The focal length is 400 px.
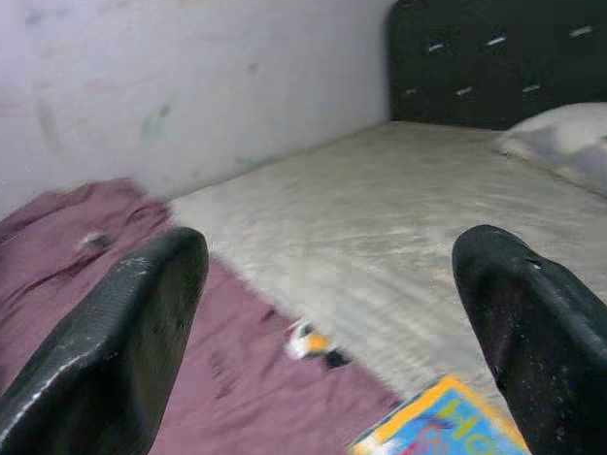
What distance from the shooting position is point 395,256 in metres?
0.817

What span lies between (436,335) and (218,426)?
1.105 ft

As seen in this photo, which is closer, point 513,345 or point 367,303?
point 513,345

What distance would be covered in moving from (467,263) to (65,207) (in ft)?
3.944

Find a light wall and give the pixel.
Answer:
[189,71]

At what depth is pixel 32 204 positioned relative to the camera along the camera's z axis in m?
1.072

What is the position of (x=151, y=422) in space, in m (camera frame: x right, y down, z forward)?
(-0.028, 0.036, 0.073)

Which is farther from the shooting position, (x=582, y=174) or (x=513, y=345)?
(x=582, y=174)

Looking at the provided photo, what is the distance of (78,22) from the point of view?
1.072 metres

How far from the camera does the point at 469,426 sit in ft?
1.472

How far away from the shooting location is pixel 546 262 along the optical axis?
7.5 centimetres

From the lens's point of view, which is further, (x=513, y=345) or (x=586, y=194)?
(x=586, y=194)

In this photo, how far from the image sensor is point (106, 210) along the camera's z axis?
1.082 m

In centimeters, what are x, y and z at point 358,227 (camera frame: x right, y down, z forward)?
(13.4, 0.0, 95.7)

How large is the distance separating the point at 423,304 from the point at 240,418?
1.145 ft

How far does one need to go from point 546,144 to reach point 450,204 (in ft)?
1.108

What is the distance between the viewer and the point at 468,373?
1.739 ft

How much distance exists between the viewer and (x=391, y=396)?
1.661 ft
